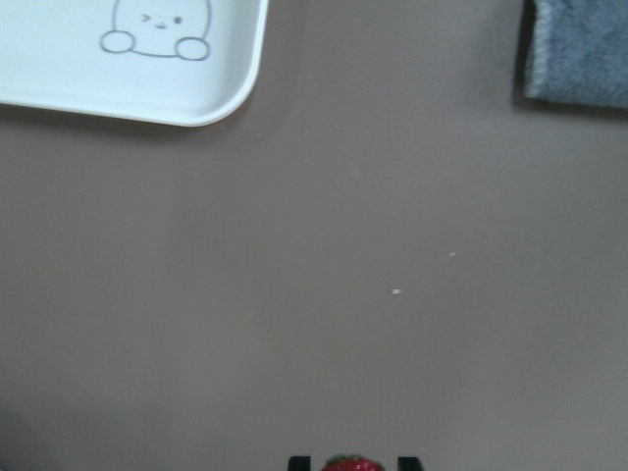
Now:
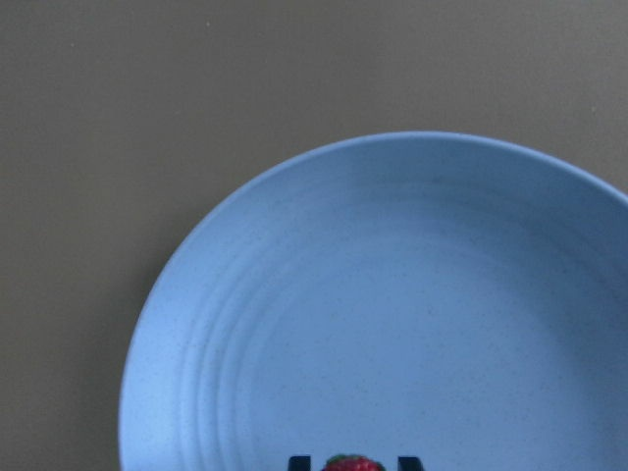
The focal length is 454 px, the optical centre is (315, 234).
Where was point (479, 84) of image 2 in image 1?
[9, 362]
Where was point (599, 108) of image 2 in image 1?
[80, 402]
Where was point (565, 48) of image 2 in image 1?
[68, 350]
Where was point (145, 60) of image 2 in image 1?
out of view
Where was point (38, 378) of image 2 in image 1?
out of view
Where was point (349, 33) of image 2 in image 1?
out of view
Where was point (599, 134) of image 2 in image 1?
[77, 422]
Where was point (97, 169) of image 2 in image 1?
out of view
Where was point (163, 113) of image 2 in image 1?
out of view
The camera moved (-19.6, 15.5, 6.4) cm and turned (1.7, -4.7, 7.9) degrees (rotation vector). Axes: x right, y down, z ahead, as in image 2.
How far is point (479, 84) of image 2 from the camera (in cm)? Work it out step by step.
Match in image 1: (9, 362)
Lens distortion: small
With the camera's turn undone = (9, 362) rotated by (-1.7, 4.7, -7.9) degrees = (78, 407)
Disparity in x = 78 - 479 = -401 px
Pixels from centre = 78 - 315 = -237 px
Depth = (focal length * move right - pixels from centre * move ahead) / disparity = (454 * (-19.6) - (-237) * 6.4) / (-401) = (-8898.4 - (-1516.8)) / (-401) = -7381.6 / (-401) = 18.4 cm
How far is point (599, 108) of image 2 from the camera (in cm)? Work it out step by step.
Match in image 1: (80, 402)
Lens distortion: small
With the camera's turn undone = (80, 402) rotated by (-1.7, 4.7, -7.9) degrees = (148, 439)
Disparity in x = 148 - 599 = -451 px
Pixels from centre = 148 - 315 = -167 px
Depth = (focal length * move right - pixels from centre * move ahead) / disparity = (454 * (-19.6) - (-167) * 6.4) / (-451) = (-8898.4 - (-1068.8)) / (-451) = -7829.6 / (-451) = 17.4 cm
